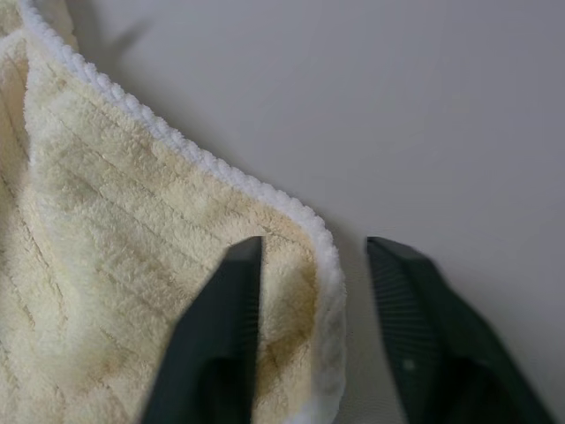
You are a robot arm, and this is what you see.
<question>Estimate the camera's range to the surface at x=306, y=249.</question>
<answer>10.9 centimetres</answer>
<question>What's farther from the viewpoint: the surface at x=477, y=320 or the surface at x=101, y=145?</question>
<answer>The surface at x=101, y=145</answer>
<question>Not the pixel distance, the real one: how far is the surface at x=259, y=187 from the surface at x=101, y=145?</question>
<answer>6.2 centimetres</answer>
